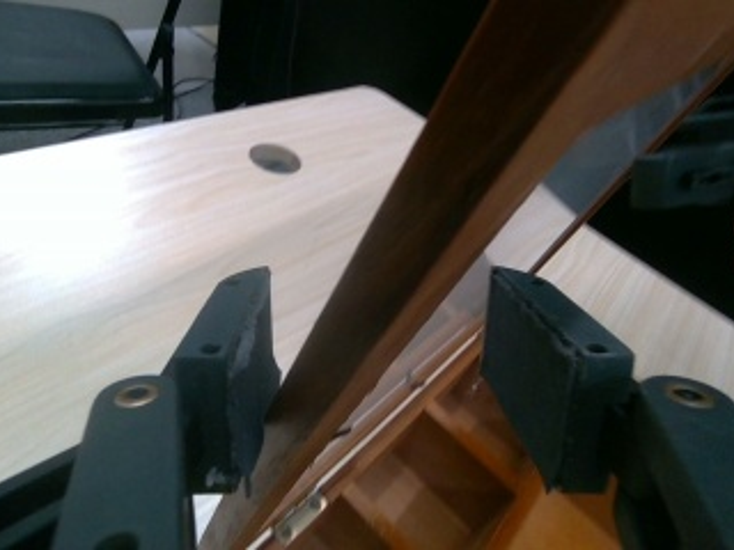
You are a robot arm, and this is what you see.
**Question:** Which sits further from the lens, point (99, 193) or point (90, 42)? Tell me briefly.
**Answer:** Of point (90, 42) and point (99, 193), the more remote from the camera is point (90, 42).

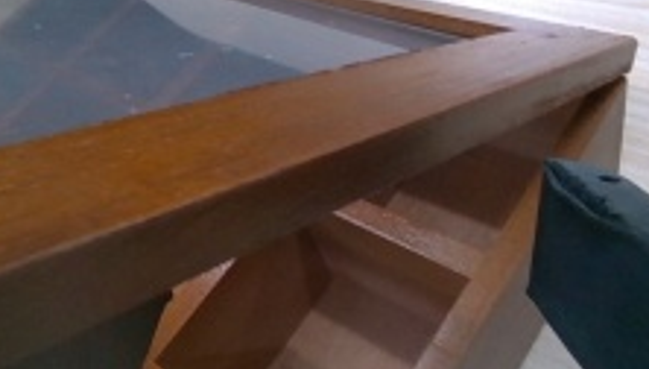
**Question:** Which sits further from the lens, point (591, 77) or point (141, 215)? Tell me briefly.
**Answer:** Of point (141, 215) and point (591, 77), the more remote from the camera is point (591, 77).

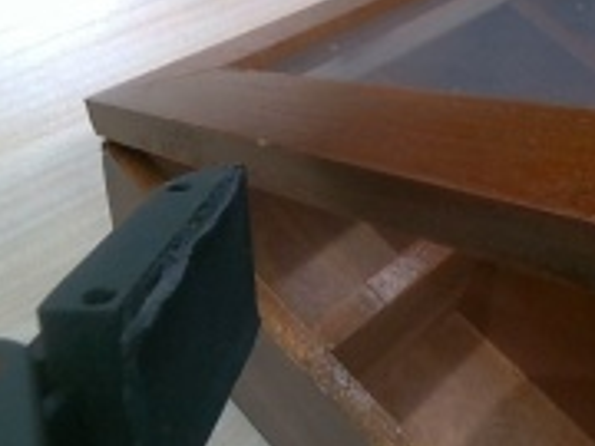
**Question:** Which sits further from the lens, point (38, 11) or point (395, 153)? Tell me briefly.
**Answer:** Of point (395, 153) and point (38, 11), the more remote from the camera is point (38, 11).

